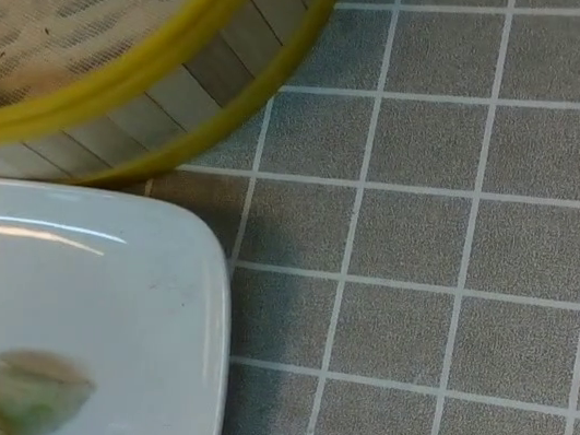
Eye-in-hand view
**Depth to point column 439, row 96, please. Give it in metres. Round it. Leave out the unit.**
0.40

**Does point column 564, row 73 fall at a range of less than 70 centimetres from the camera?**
Yep

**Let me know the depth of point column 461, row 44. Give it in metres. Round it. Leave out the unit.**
0.41

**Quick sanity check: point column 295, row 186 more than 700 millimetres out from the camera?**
Nope

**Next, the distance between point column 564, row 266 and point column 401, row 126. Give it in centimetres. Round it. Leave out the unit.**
9

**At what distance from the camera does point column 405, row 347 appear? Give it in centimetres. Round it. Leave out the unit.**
38

